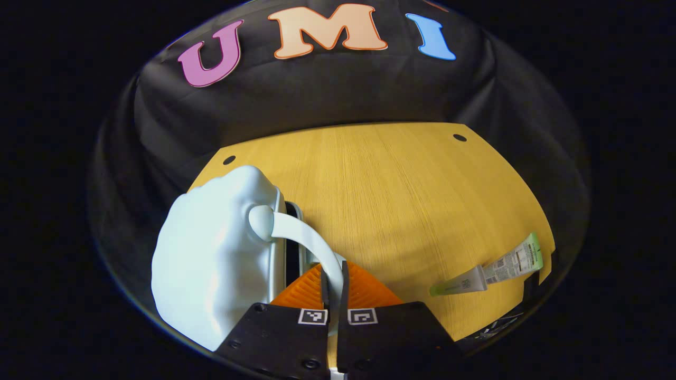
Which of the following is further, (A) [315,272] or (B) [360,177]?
(B) [360,177]

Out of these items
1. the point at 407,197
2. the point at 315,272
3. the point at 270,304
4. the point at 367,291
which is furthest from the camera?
the point at 407,197

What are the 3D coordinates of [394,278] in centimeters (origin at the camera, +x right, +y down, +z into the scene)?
(9.0, 15.4, 22.4)

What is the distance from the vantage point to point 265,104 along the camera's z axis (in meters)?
0.476

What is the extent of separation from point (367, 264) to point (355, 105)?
0.549 meters

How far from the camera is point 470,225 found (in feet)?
0.853

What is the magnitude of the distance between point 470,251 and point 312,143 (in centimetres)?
52.9

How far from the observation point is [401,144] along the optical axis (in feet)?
1.506

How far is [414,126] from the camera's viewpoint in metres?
0.529

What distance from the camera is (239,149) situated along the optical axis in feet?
1.866

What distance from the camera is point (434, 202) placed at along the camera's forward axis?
310 millimetres

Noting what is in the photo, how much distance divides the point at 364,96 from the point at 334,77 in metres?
0.128

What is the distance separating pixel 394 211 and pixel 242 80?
0.630 metres

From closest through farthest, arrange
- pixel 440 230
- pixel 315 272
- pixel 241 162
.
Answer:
1. pixel 315 272
2. pixel 440 230
3. pixel 241 162

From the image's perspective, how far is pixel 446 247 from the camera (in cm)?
24.3

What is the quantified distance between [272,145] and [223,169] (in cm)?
20.5

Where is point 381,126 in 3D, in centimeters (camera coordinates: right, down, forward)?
(15.5, -27.1, 54.6)

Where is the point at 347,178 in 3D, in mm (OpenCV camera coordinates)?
(24, -38, 387)

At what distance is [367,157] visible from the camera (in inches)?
17.07

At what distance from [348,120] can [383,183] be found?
14.01 inches

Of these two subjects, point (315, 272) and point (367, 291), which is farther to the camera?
point (315, 272)

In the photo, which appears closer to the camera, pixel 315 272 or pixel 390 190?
pixel 315 272

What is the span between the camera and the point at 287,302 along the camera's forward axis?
0.080 metres
